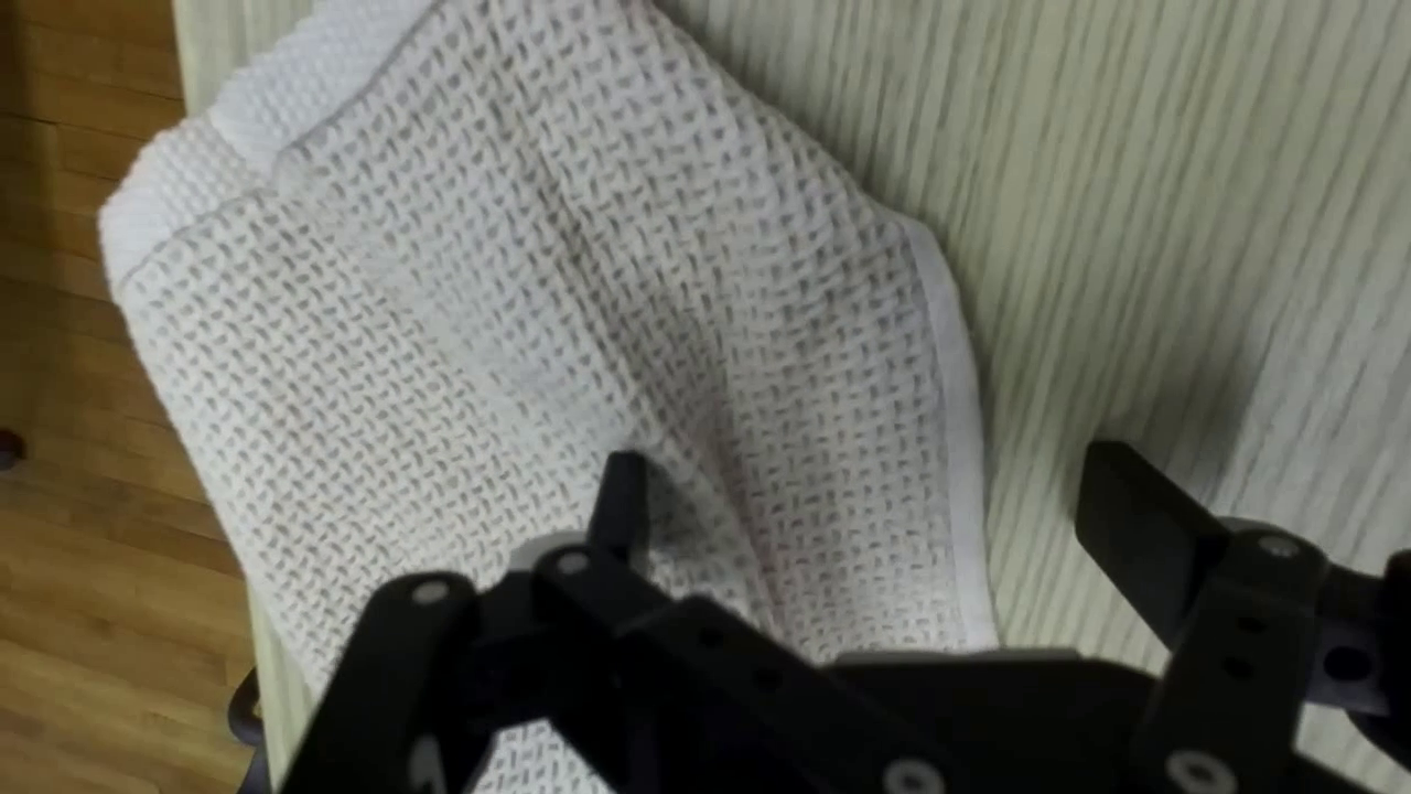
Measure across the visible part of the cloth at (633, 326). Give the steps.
True span ≈ 17.4 cm
Edge pixels: (141, 354), (959, 309)
Span in the image = √((959 − 141)² + (354 − 309)²) = 819 px
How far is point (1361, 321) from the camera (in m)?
0.141
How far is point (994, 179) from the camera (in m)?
0.146
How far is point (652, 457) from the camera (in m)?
0.153
